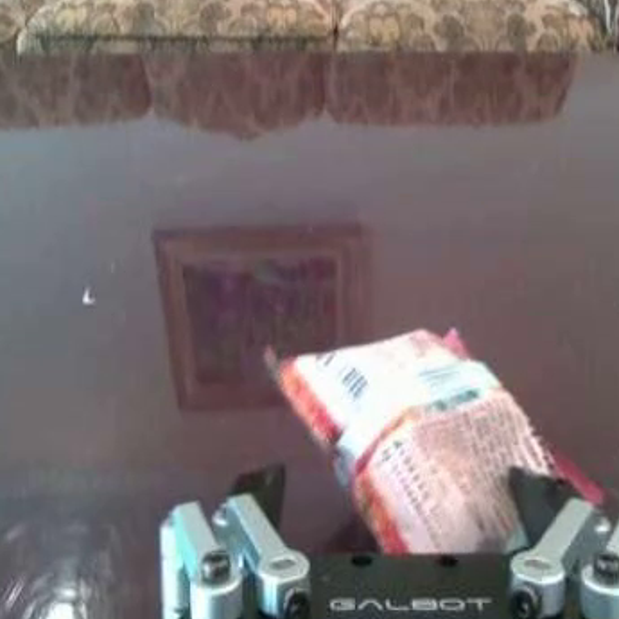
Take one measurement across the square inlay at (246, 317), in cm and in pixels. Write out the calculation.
Real size: about 12.2 cm
Edges: (166, 320), (370, 314)
Size in pixels = sqrt((370 - 166)^2 + (320 - 314)^2) = 204 px
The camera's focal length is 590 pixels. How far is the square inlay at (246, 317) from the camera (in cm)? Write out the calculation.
Depth = focal length * real size / size in pixels = 590 * 12.2 / 204 = 35.3 cm
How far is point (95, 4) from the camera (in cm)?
105.2
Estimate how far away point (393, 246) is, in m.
0.409
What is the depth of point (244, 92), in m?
0.614
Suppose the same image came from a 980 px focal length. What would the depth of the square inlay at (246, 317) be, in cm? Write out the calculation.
Depth = focal length * real size / size in pixels = 980 * 12.2 / 204 = 58.6 cm
